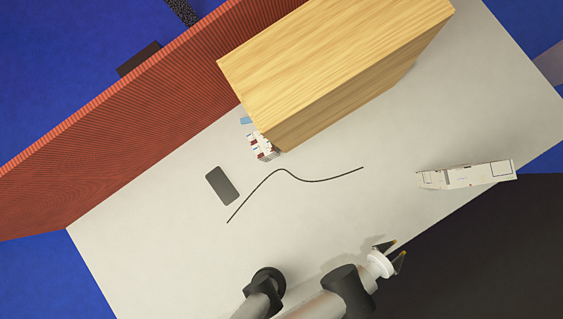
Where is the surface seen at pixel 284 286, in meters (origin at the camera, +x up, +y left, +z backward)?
(-0.478, -0.011, -1.204)

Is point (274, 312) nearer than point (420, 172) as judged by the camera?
Yes

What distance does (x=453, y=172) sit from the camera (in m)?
0.92

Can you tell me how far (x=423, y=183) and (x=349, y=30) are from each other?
65.6 cm

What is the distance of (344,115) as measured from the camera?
3.966 ft

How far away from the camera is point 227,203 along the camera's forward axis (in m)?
1.27

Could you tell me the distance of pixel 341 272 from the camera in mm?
833

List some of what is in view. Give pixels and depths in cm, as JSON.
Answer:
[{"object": "box", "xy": [262, 147], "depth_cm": 110.0}, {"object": "phone", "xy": [222, 185], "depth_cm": 128.2}]

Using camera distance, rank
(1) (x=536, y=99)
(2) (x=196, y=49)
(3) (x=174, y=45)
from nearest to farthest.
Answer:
(3) (x=174, y=45) → (2) (x=196, y=49) → (1) (x=536, y=99)

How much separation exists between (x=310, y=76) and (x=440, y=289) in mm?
964

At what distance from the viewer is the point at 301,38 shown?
2.369 feet

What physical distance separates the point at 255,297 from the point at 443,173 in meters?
0.69

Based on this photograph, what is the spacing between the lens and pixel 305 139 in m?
1.21

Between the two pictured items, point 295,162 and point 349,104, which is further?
point 295,162

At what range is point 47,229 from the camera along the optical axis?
1253 millimetres

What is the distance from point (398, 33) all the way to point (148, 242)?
1.19m

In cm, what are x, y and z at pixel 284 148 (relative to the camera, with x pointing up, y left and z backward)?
(3.9, -1.1, -112.2)

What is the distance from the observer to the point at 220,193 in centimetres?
128.1
